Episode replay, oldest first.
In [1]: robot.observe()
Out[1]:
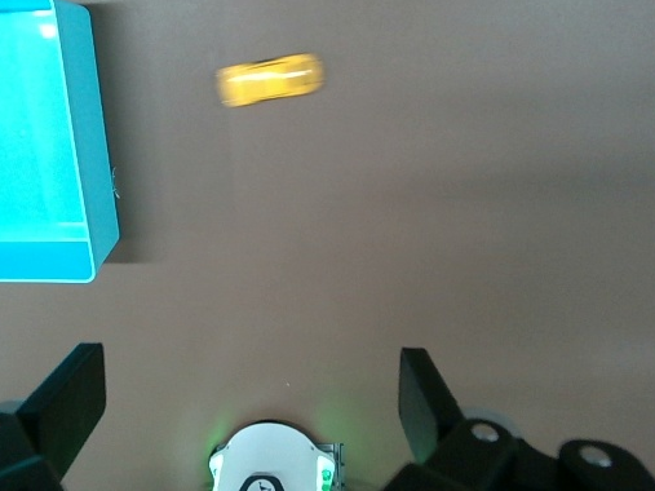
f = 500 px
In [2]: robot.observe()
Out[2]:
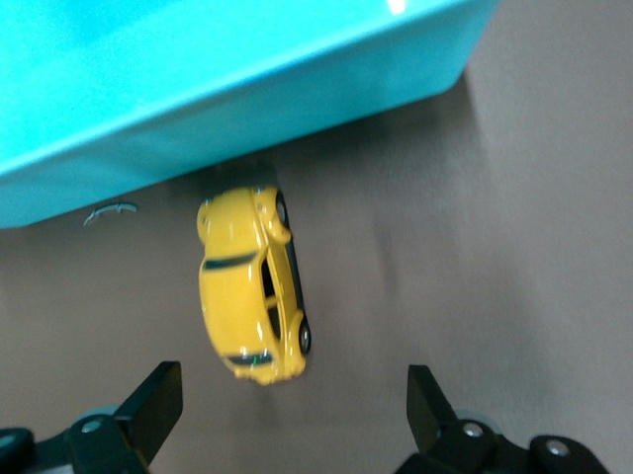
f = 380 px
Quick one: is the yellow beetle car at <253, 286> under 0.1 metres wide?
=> Yes.
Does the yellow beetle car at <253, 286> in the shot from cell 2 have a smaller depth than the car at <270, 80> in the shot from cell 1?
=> Yes.
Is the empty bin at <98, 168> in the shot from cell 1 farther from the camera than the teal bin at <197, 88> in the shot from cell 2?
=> Yes.
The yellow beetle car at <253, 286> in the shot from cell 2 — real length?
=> 0.106 metres.
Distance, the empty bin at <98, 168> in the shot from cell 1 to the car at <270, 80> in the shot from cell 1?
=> 0.238 metres.
